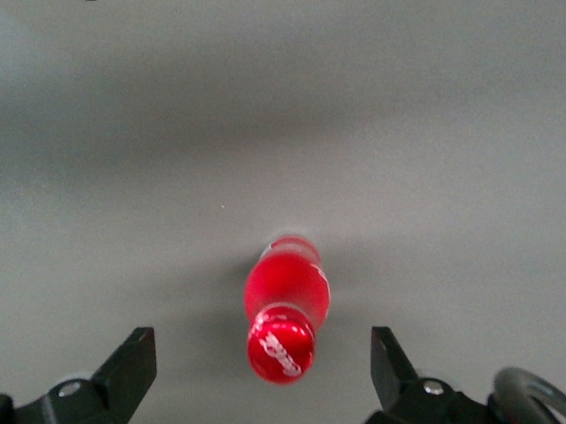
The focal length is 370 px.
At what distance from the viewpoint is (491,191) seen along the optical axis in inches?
12.29

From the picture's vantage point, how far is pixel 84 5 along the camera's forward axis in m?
0.309

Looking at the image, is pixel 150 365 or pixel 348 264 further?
pixel 348 264

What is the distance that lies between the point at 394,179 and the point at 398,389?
234 millimetres

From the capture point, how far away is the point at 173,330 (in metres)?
0.324

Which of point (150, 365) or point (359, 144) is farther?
point (359, 144)

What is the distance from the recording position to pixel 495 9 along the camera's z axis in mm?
302

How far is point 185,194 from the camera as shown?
1.040 ft

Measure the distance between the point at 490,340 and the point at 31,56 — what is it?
470 millimetres

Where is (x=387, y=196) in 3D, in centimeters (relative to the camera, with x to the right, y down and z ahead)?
(9.0, -1.4, 31.4)

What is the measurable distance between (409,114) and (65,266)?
1.077ft

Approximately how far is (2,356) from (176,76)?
0.972 feet

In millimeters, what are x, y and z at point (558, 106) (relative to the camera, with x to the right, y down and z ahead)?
(233, -90, 307)

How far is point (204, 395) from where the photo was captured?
327mm

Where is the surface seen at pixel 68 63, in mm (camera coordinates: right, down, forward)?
(-185, -129, 312)

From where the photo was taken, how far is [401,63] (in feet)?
1.006

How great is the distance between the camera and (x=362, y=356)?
1.059 ft

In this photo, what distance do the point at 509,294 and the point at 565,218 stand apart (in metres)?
0.081

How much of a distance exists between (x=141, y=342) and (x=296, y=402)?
0.241 meters

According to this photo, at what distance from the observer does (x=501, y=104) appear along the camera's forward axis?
30.7 cm

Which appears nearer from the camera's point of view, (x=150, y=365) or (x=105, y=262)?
(x=150, y=365)
